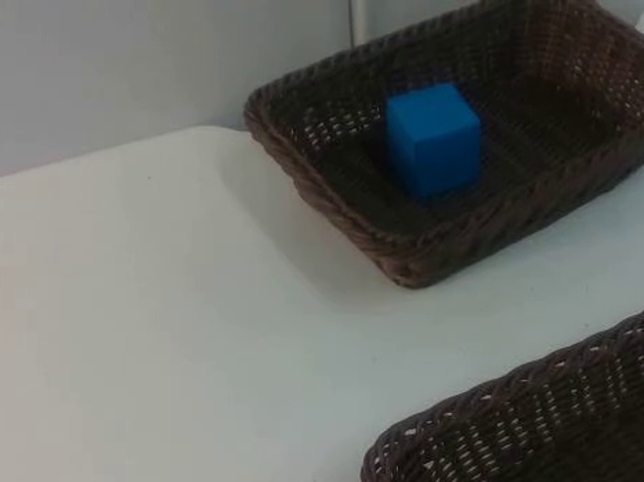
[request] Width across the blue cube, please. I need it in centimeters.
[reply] It measures about 6.6 centimetres.
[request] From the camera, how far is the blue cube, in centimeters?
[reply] Somewhere near 56.2 centimetres.
